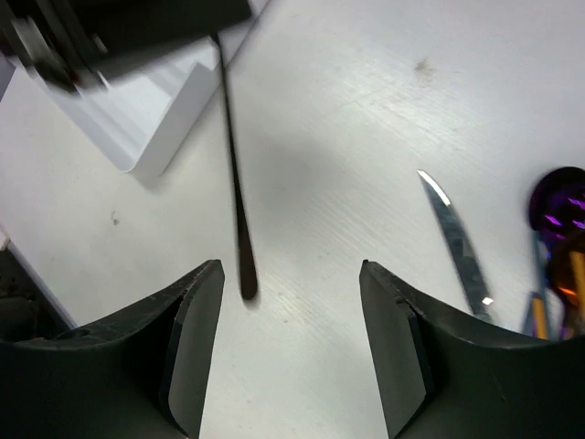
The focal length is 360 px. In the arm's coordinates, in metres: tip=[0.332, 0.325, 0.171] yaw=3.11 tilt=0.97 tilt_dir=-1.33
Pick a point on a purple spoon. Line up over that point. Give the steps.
Purple spoon: at (558, 197)
Going straight down, the gripper lands at: (365, 253)
Gap right in the picture: about 0.132 m
Gap up in the picture: about 0.039 m
Picture right, in the arm's axes = (cos(yaw), sin(yaw)) = (cos(3.11), sin(3.11)) = (-1.000, 0.032)
Picture up, in the arm's axes = (-sin(yaw), cos(yaw)) = (-0.032, -1.000)
Move = gap right * picture right + gap up * picture up = 0.132 * (-1.000, 0.032) + 0.039 * (-0.032, -1.000) = (-0.133, -0.035) m
Goal = tip + move = (0.332, 0.325) + (-0.133, -0.035) = (0.199, 0.290) m
Length of the move = sqrt((-0.133)^2 + (-0.035)^2) = 0.138 m
Lined up before moving (within 0.02 m)? 0.138 >= 0.02, so no
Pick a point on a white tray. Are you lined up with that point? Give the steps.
White tray: at (169, 123)
Going straight down, the gripper lands at: (365, 253)
Gap right in the picture: about -0.179 m
Gap up in the picture: about 0.122 m
Picture right, in the arm's axes = (cos(yaw), sin(yaw)) = (cos(3.11), sin(3.11)) = (-1.000, 0.032)
Picture up, in the arm's axes = (-sin(yaw), cos(yaw)) = (-0.032, -1.000)
Move = gap right * picture right + gap up * picture up = -0.179 * (-1.000, 0.032) + 0.122 * (-0.032, -1.000) = (0.175, -0.128) m
Goal = tip + move = (0.332, 0.325) + (0.175, -0.128) = (0.507, 0.197) m
Length of the move = sqrt(0.175^2 + (-0.128)^2) = 0.217 m
Lined up (within 0.02 m)? 0.217 >= 0.02, so no
